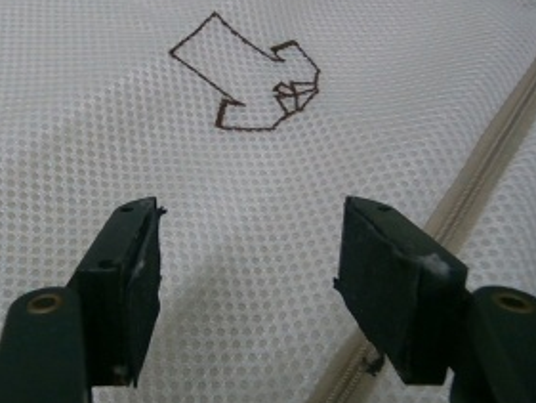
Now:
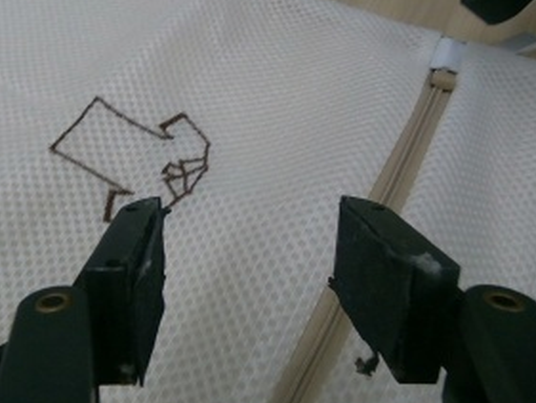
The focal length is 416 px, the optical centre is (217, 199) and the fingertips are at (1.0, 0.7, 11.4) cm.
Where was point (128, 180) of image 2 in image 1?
[240, 92]
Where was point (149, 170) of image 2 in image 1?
[261, 87]
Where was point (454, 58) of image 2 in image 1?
out of view
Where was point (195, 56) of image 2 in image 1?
out of view
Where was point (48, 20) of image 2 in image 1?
out of view
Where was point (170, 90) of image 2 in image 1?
[283, 17]
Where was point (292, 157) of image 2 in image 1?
[402, 91]
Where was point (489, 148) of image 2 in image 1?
out of view
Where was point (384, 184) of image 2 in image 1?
[497, 129]
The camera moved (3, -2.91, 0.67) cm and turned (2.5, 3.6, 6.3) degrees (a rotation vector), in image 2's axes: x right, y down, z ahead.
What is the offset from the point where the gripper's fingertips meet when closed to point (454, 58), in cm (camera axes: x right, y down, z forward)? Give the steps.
In image 1: out of view, so can't triangulate
Estimated depth ≈ 22.8 cm
Right of the camera ≈ 13.2 cm
Down from the camera ≈ -7.8 cm
Offset = (right, down, depth) − fingertips = (13.2, -7.8, 22.8) − (1.0, 0.7, 11.4) = (12.2, -8.5, 11.4) cm
If I closed now, would that point be between the fingertips? no
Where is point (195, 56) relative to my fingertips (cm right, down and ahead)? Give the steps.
In image 1: out of view, so can't triangulate
Estimated depth ≈ 22.7 cm
Right of the camera = (x − centre x) × depth / focal length = (195 − 217) × 22.7 / 416 = -1.2 cm
Down from the camera = (y − centre y) × depth / focal length = (56 − 199) × 22.7 / 416 = -7.8 cm
Offset = (right, down, depth) − fingertips = (-1.2, -7.8, 22.7) − (1.0, 0.7, 11.4) = (-2.2, -8.5, 11.3) cm
If I closed now, would that point be between the fingertips? no
